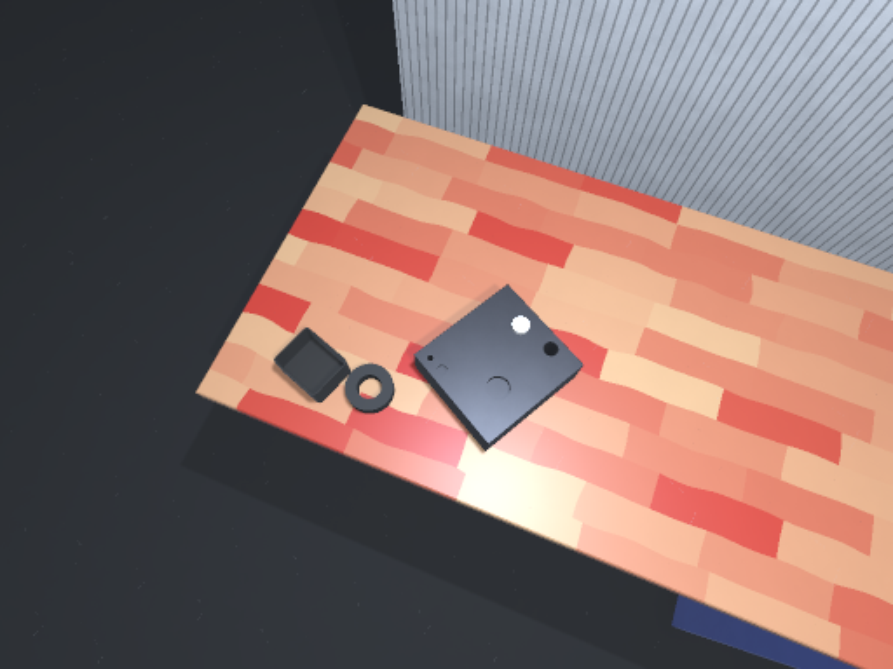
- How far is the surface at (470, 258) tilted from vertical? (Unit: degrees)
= 90
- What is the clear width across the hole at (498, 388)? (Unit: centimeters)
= 3.0
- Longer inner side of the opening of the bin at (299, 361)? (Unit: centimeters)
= 7.2
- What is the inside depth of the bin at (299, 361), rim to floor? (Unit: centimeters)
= 3.8
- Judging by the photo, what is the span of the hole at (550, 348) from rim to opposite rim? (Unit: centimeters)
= 1.9
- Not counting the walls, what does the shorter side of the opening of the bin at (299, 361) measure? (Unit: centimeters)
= 5.9
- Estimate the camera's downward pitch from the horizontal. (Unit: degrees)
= 69
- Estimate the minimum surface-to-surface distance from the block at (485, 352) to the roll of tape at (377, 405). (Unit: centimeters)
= 3.5
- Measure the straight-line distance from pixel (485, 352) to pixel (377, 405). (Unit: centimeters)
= 15.2
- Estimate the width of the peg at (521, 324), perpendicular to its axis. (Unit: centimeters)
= 2.2
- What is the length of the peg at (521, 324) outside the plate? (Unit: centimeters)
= 0.8
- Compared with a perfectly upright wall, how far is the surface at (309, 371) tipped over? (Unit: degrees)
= 90
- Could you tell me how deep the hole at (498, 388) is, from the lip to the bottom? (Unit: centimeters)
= 0.8
